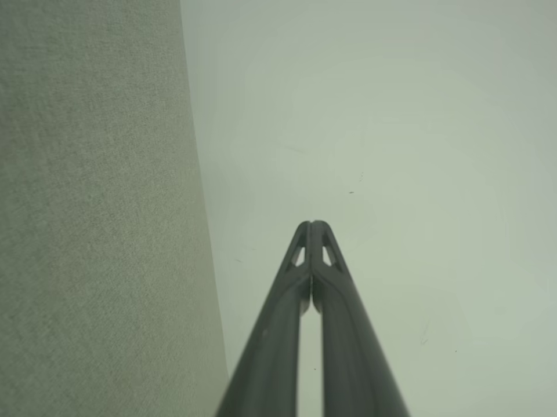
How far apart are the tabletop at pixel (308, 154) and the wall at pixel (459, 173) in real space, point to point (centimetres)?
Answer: 28.3cm.
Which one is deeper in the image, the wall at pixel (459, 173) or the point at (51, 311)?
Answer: The wall at pixel (459, 173).
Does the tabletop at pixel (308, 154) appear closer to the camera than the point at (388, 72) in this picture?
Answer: No.
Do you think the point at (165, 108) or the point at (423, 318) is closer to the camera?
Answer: The point at (165, 108).
